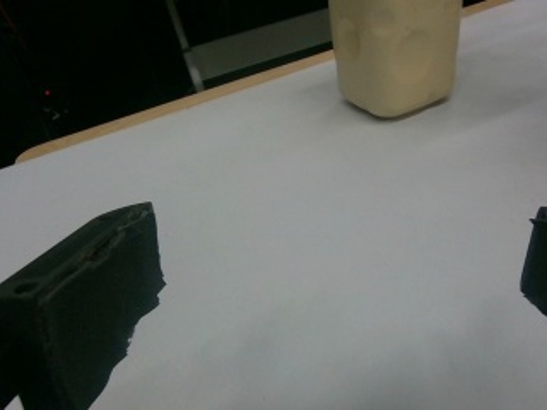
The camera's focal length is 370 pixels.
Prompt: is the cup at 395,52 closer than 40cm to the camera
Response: yep

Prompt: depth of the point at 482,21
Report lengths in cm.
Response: Depth: 45.7cm.

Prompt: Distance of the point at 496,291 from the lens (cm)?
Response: 16.0cm, roughly.

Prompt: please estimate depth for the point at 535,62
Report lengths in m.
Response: Depth: 0.335m.

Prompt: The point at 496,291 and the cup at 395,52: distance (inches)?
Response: That's roughly 7.2in.

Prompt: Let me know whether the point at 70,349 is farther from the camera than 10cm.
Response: nope

